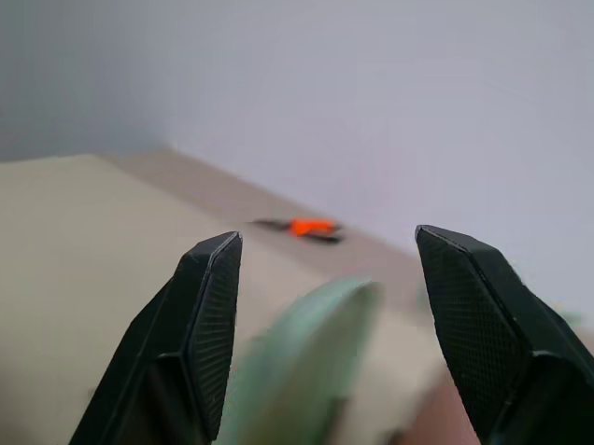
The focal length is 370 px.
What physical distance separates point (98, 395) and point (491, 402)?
6.5 centimetres

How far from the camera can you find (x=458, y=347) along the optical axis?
0.076m

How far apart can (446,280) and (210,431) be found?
0.188 ft

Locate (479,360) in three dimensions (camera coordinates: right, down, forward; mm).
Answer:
(34, 25, 68)

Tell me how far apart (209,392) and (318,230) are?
1.868 ft

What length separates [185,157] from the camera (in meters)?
0.868

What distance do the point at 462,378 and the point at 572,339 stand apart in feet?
0.075

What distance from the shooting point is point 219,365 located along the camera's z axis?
74mm

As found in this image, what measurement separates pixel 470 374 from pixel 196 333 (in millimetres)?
52

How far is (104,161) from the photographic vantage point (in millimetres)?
809

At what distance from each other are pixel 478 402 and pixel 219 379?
50mm

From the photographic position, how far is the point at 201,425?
67 mm

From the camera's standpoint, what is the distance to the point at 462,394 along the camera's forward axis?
7.4 centimetres

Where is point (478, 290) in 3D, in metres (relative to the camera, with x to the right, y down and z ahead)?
(0.033, 0.012, 0.067)

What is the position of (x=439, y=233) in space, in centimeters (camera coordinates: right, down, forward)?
(3.4, 0.3, 8.8)

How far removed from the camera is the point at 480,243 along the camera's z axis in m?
0.078

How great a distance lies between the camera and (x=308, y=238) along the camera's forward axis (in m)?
0.611

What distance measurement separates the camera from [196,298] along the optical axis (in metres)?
0.066
